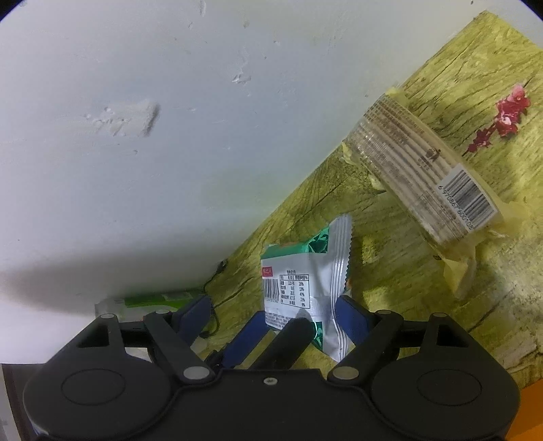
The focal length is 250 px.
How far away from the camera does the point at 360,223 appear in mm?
187

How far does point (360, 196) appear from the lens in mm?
187

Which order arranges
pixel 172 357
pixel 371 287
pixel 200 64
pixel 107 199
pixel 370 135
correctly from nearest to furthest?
pixel 172 357 → pixel 200 64 → pixel 370 135 → pixel 107 199 → pixel 371 287

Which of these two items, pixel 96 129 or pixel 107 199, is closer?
pixel 96 129

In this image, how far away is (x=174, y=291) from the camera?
0.34m

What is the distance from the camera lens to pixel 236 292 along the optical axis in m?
0.31

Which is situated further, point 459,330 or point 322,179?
point 322,179

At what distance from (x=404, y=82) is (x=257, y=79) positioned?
120 mm

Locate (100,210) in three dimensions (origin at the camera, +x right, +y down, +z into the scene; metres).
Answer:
(-0.127, -0.019, 0.156)

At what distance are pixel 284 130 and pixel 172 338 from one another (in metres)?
0.15

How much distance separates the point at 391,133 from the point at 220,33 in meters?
0.10

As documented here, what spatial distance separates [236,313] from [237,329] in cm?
2.1

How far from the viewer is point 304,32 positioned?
10.0cm

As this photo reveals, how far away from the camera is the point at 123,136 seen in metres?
0.12

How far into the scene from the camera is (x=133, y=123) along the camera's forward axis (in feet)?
0.37

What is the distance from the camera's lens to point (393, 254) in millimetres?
166

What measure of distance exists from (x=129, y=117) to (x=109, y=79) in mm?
27

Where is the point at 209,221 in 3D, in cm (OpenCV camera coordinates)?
(-5.8, -1.4, 22.9)

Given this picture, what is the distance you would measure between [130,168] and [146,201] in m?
0.04

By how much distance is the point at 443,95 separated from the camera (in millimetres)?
129

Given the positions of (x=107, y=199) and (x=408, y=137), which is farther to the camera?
(x=107, y=199)

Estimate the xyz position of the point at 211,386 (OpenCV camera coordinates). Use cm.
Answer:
(-1.4, 3.5, 5.0)

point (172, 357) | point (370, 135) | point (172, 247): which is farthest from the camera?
point (172, 247)
